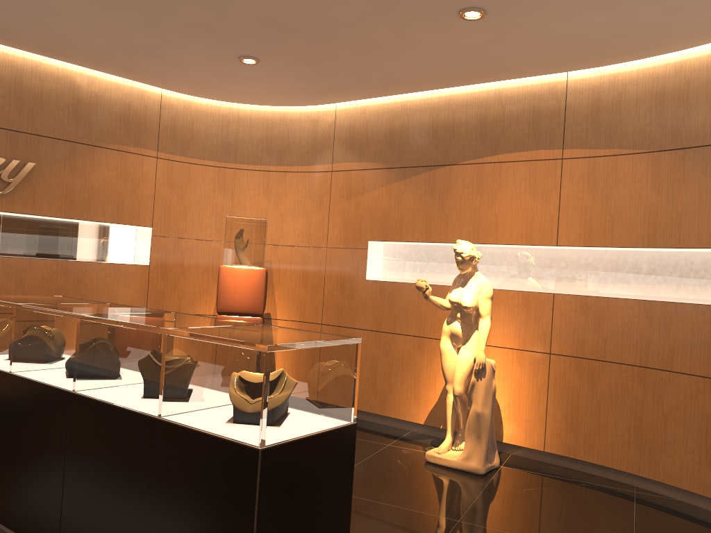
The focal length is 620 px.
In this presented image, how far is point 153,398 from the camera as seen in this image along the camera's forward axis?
259 cm

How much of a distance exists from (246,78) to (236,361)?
4242 millimetres

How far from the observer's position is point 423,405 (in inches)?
233

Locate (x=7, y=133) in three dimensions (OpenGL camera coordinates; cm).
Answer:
(-315, 120, -556)

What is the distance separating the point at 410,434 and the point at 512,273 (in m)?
1.83

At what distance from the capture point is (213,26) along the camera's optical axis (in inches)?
184

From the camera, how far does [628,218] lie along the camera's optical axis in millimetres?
4876

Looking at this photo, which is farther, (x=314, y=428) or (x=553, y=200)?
(x=553, y=200)

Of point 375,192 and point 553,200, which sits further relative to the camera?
point 375,192

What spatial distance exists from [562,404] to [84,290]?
15.1 feet

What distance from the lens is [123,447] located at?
2682mm

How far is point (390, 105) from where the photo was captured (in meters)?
6.30

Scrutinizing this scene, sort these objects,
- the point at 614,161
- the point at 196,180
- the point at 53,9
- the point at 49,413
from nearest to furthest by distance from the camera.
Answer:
1. the point at 49,413
2. the point at 53,9
3. the point at 614,161
4. the point at 196,180

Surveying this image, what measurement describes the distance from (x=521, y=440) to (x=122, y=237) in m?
4.36

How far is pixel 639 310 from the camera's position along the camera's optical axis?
188 inches

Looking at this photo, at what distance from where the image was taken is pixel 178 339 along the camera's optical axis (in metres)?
2.52

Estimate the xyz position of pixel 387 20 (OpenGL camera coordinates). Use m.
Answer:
(0.23, 1.74, -4.36)

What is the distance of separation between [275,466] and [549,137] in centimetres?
408

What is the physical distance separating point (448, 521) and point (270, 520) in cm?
192

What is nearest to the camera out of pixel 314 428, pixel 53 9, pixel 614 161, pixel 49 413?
pixel 314 428

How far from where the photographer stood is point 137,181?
6.41m

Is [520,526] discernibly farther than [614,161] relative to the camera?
No

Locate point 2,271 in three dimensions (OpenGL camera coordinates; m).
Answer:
(-3.20, -0.05, -5.58)
